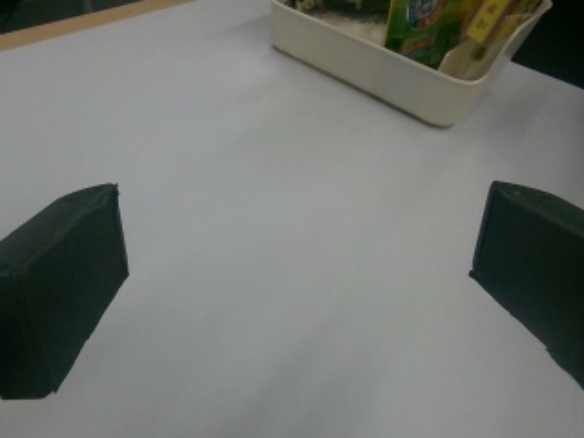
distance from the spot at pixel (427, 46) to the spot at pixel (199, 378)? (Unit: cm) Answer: It's about 33.7 centimetres.
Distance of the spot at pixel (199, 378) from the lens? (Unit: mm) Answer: Maybe 183 millimetres.
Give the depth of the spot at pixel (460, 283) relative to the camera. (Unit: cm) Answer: The depth is 24.9 centimetres.
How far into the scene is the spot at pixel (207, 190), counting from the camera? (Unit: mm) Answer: That's 267 millimetres.
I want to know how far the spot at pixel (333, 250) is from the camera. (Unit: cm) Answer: Estimated at 25.0 centimetres.
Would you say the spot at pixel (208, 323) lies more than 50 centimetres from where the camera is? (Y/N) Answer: N
